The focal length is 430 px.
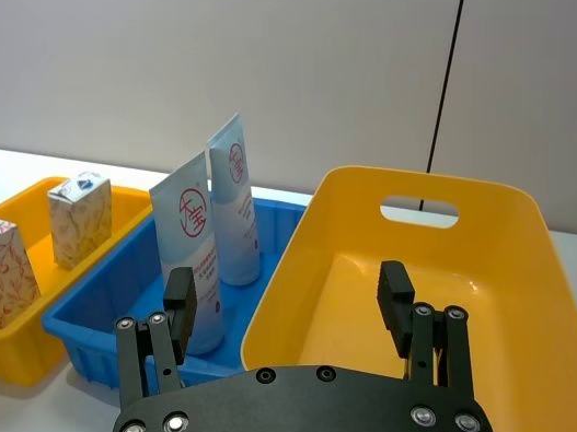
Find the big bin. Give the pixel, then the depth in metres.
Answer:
[531, 296], 0.362 metres

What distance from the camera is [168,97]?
644 mm

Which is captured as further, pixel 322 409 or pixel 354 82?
pixel 354 82

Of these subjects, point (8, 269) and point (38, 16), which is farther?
point (38, 16)

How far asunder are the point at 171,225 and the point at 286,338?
134mm

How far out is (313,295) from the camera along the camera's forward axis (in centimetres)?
44.2

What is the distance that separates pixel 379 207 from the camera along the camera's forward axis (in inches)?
18.80

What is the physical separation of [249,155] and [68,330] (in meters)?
0.404

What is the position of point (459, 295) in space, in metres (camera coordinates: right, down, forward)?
(0.182, 0.085, 0.463)

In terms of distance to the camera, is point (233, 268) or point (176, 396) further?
point (233, 268)

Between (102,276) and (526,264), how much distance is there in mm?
377

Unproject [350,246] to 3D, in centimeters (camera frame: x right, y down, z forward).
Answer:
(7.2, 3.6, 50.7)

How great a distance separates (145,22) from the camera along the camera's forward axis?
59.2 cm

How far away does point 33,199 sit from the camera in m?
0.496

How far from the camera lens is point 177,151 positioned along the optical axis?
687 millimetres

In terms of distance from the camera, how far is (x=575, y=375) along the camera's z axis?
262mm

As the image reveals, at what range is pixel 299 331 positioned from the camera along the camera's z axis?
394 millimetres

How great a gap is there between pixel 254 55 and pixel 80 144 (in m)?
0.356
